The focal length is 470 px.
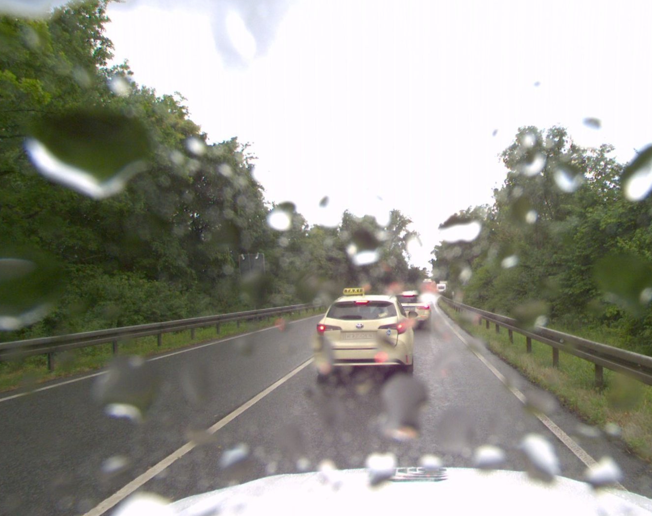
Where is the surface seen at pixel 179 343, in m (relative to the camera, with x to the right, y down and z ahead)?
(-4.29, 2.59, 15.14)

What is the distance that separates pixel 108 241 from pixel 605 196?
68.7ft

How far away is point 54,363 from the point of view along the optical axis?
34.6 ft

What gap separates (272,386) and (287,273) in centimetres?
3272

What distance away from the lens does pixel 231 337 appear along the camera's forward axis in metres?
16.8

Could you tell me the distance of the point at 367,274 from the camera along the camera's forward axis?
7712cm

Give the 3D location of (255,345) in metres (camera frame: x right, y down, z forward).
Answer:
(-1.91, 2.50, 14.02)

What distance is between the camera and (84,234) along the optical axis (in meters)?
20.6

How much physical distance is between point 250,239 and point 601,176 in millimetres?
18150

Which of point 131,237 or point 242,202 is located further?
point 242,202

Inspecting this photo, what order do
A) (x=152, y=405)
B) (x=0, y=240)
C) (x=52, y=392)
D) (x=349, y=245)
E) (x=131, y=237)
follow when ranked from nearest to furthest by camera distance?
(x=152, y=405) < (x=52, y=392) < (x=0, y=240) < (x=131, y=237) < (x=349, y=245)

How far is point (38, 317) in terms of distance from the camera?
44.9ft

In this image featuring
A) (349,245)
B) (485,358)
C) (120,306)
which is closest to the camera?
(485,358)

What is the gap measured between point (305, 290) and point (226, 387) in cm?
2957

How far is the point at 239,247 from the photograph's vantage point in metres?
32.5

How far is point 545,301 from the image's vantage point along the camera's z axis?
65.4ft

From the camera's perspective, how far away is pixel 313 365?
9.75 m

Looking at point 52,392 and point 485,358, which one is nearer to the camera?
point 52,392

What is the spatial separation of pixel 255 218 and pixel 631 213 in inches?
738

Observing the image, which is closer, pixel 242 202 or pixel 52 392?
pixel 52 392

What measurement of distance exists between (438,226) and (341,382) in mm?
54149

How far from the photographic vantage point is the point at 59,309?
564 inches

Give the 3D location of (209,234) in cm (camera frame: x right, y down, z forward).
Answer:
(-650, -125, 2925)
